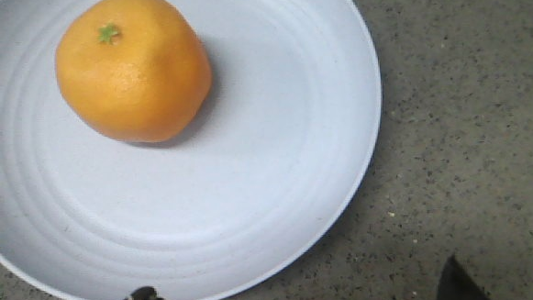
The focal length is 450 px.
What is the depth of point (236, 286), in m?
0.209
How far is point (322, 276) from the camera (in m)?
0.239
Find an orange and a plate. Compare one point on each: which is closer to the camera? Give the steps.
Orange: pixel (133, 70), depth ≈ 20.8 cm
Plate: pixel (196, 216), depth ≈ 24.6 cm
Depths: 20.8 < 24.6
Closer to the camera: orange
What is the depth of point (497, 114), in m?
0.265
